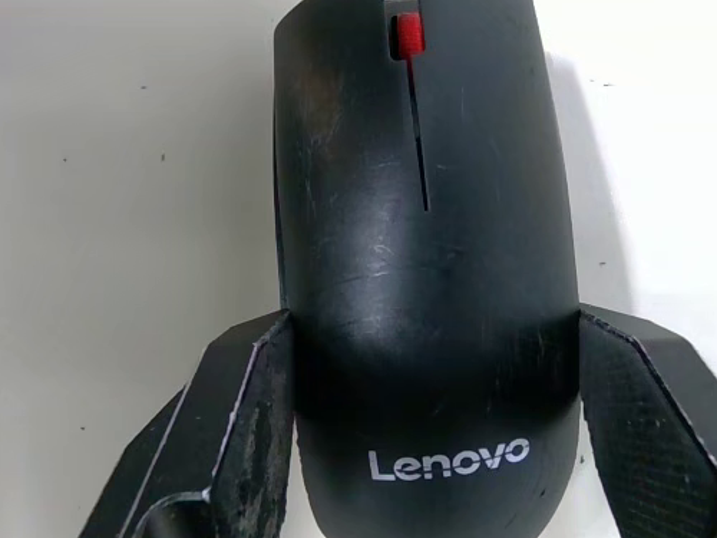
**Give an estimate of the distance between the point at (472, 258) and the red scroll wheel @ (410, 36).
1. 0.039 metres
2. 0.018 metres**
1

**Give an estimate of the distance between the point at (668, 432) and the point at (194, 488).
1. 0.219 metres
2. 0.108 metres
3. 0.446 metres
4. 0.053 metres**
4

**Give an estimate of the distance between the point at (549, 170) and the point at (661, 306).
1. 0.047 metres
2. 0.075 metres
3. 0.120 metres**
1

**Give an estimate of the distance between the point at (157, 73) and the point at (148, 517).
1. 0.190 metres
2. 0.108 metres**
2

